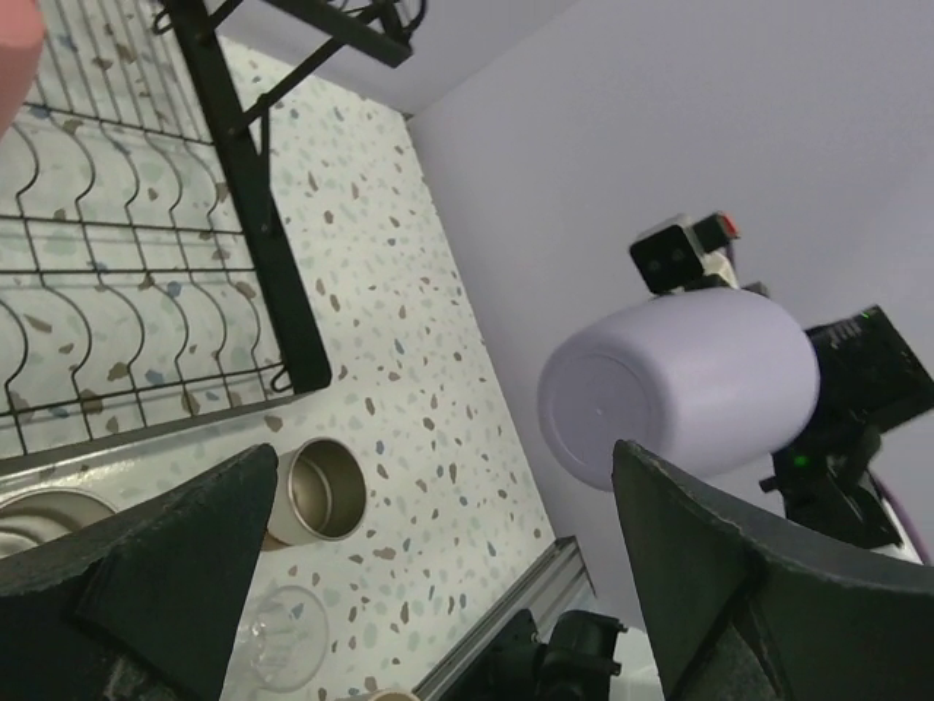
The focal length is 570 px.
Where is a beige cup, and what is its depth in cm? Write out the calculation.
Pixel: (318, 504)
Endpoints: (312, 541), (330, 440)
Apparent size = sqrt((330 - 312)**2 + (541 - 440)**2) = 103 px
Real size ~ 8.0 cm
Depth = focal length * real size / apparent size = 570 * 8.0 / 103 = 44.3 cm
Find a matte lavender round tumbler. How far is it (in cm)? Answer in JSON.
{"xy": [705, 376], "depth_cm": 17.8}
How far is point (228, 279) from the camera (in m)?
0.513
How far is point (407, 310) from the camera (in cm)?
73.4
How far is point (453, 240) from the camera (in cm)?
94.4
